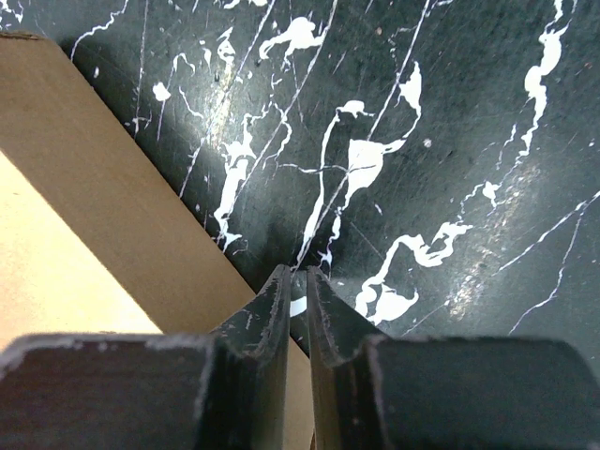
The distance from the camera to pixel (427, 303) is 0.152 meters.
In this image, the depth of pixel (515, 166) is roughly 0.126 meters.
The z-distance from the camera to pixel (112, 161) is 0.131 meters.
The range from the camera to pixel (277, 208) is 0.147 meters.
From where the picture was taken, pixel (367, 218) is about 0.142 meters away.
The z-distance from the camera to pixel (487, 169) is 0.128 meters.
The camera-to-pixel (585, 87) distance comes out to 0.113 meters.
